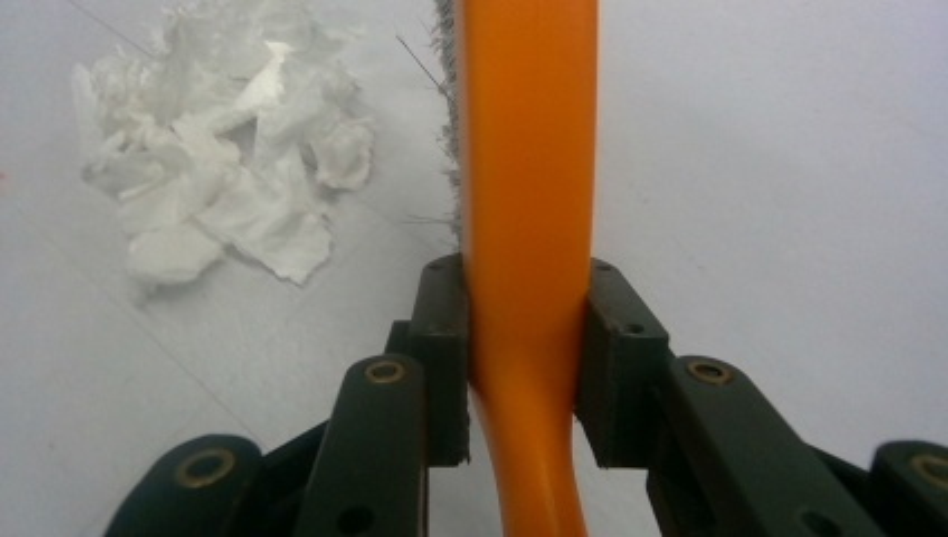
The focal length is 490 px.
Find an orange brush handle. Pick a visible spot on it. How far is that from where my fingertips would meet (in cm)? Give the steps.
Where the fingertips would meet: pixel (511, 305), depth ≈ 11.2 cm
Orange brush handle: pixel (524, 39), depth ≈ 7.8 cm
Ahead = object depth − fingertip depth = 7.8 − 11.2 = -3.4 cm
Right of the fingertips ≈ -0.1 cm
Down from the fingertips ≈ -4.5 cm
Total distance = √(ahead² + right² + down²) = √((-3.4)² + (-0.1)² + (-4.5)²) = 5.6 cm
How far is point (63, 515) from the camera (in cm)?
15.4
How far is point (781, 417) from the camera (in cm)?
6.2
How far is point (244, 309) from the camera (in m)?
0.181
